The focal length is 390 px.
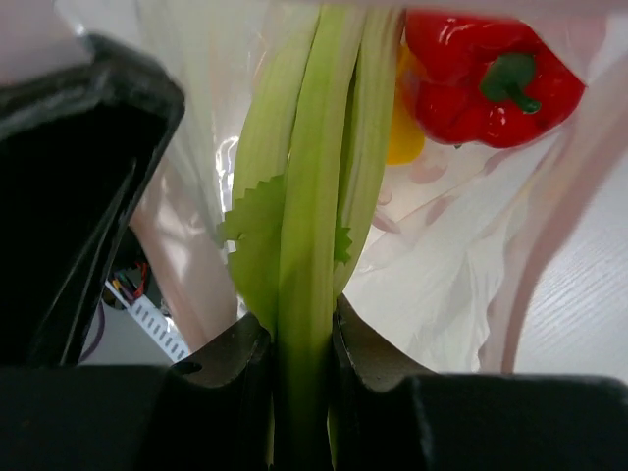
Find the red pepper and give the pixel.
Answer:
[485, 74]

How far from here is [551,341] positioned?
296 mm

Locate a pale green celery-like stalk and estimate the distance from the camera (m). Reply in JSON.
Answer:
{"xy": [314, 196], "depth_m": 0.105}

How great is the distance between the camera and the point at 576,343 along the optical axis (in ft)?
0.950

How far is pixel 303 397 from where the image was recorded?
9.6 cm

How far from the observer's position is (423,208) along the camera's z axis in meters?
0.311

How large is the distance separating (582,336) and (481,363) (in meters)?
0.078

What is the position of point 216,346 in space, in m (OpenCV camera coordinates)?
(-0.023, 0.025, 0.089)

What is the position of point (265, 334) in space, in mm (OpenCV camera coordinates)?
(-13, 25, 100)

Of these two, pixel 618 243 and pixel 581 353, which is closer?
pixel 618 243

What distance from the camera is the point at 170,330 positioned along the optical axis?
18.00 inches

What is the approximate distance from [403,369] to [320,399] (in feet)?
0.104

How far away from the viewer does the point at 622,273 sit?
26.7 centimetres

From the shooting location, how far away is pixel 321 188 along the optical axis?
0.106 metres

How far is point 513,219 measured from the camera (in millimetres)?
292

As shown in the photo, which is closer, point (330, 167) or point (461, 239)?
point (330, 167)

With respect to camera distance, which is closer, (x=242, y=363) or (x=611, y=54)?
(x=242, y=363)

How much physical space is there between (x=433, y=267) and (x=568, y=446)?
0.301 meters
